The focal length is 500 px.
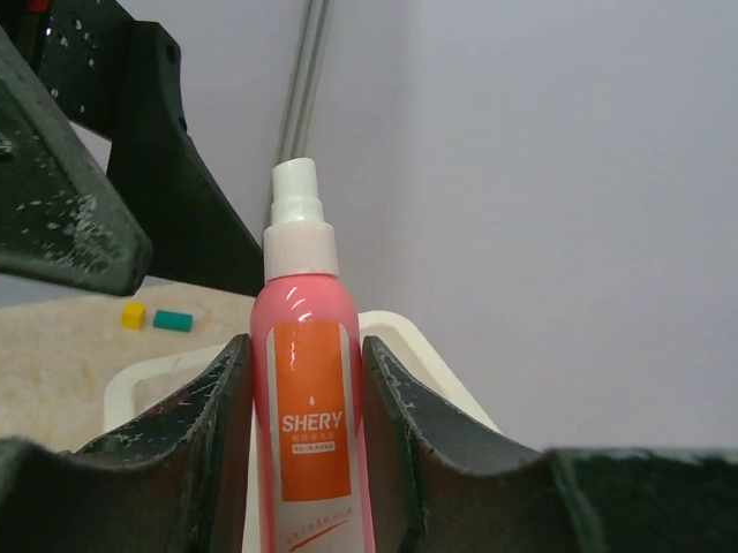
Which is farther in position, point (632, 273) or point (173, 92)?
point (632, 273)

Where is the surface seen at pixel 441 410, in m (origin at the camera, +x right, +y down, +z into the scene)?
(0.013, 0.025, 0.093)

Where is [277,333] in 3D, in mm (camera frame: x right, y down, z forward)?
(-25, 15, 133)

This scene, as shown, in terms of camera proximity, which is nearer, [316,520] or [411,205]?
[316,520]

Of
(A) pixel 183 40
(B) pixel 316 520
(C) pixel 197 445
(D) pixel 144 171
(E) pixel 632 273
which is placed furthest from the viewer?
(A) pixel 183 40

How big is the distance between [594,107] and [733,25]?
10.2 cm

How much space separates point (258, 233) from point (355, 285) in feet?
0.770

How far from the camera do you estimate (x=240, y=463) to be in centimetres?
10.2

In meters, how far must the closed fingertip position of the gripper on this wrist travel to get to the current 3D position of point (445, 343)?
0.485

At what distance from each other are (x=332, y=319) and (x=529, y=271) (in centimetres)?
41.5

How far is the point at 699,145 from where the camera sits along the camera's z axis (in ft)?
1.284

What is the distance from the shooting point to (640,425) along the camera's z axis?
1.479ft

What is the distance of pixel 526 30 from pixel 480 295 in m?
0.268

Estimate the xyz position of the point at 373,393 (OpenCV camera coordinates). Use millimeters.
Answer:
(1, 28, 119)

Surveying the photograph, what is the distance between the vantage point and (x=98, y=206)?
8.7 cm

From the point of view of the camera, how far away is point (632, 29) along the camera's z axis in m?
0.415

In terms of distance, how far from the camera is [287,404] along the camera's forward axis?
129mm

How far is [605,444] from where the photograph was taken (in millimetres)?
478

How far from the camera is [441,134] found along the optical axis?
576mm

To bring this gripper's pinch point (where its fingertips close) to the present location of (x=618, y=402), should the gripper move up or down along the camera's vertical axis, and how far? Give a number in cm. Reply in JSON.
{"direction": "down", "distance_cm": 9.2}

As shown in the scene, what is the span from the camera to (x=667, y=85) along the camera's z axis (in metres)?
0.402

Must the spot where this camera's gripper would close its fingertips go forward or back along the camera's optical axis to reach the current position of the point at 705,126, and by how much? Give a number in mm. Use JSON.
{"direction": "forward", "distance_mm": 239}

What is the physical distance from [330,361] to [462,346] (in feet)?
1.579

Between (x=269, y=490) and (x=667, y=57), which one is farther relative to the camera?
(x=667, y=57)

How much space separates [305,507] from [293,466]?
1.0cm

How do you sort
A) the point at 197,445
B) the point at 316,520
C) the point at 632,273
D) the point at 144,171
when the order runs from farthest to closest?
1. the point at 632,273
2. the point at 144,171
3. the point at 316,520
4. the point at 197,445

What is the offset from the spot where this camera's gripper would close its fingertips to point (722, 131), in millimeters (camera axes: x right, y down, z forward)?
(271, -126, 232)
